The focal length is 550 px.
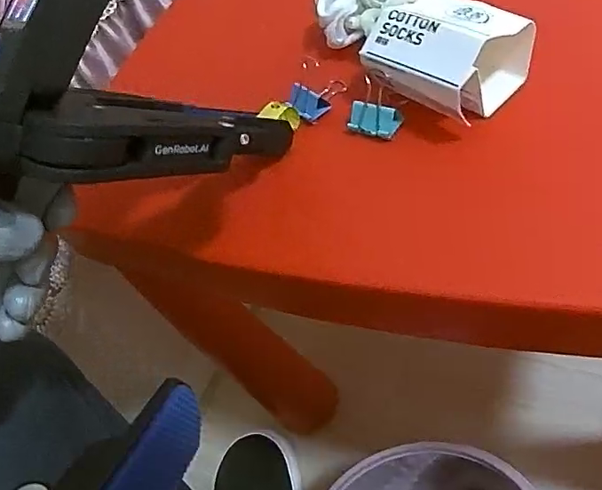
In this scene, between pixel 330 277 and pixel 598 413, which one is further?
pixel 598 413

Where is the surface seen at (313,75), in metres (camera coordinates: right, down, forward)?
(0.006, -0.102, 0.320)

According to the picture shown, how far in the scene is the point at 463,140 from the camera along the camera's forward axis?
0.815 ft

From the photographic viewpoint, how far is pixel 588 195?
0.676 ft

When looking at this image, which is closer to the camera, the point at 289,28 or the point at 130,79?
the point at 289,28

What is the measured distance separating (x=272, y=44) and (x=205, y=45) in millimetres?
66

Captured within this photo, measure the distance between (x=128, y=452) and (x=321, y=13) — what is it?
0.934ft

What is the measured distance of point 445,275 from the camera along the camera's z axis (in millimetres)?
214

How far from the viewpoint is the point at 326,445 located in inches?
26.87

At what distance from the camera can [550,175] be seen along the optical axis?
0.219 meters

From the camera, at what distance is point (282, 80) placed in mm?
329

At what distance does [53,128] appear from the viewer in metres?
0.160

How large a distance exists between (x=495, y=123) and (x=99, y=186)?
250 millimetres

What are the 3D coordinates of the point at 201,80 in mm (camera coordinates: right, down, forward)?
(-72, -112, 366)

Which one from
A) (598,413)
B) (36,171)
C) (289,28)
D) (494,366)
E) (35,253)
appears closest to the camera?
(36,171)

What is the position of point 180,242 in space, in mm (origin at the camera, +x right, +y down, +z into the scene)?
(-64, -1, 284)

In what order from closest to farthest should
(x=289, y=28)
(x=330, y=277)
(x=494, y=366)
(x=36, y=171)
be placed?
(x=36, y=171) → (x=330, y=277) → (x=289, y=28) → (x=494, y=366)

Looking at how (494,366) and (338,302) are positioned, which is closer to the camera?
(338,302)

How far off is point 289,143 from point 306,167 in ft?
0.061

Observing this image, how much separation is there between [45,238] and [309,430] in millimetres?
551

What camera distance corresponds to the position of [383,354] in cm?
72.0

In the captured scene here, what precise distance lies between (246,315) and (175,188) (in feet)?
0.811

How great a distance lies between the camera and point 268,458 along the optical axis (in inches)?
26.44
